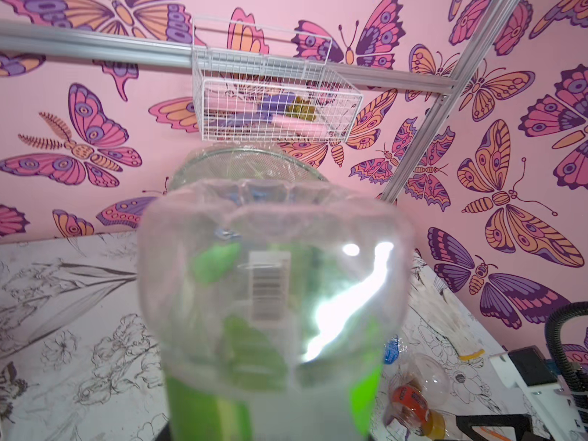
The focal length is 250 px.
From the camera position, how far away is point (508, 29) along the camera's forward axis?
2.032ft

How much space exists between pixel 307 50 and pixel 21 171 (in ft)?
2.02

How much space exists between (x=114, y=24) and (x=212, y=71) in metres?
0.16

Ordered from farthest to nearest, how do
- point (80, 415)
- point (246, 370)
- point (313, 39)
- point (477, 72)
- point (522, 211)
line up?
1. point (477, 72)
2. point (522, 211)
3. point (313, 39)
4. point (80, 415)
5. point (246, 370)

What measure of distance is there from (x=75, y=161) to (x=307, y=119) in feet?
1.54

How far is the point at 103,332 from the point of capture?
423 mm

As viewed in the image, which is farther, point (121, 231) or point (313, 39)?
point (121, 231)

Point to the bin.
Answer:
[231,164]

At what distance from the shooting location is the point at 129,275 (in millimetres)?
510

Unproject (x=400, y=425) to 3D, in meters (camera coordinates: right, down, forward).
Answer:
(0.171, 0.315, 0.436)

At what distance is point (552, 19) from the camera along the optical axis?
1.830 ft

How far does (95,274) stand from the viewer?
1.607ft

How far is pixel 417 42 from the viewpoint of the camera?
1.982ft

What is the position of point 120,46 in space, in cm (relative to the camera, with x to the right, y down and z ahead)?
(-27.8, -26.1, 36.1)

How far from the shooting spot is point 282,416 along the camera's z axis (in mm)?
69

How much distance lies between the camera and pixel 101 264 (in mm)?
508

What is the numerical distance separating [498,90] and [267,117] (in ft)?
1.96

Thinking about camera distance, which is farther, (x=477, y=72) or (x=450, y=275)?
(x=450, y=275)
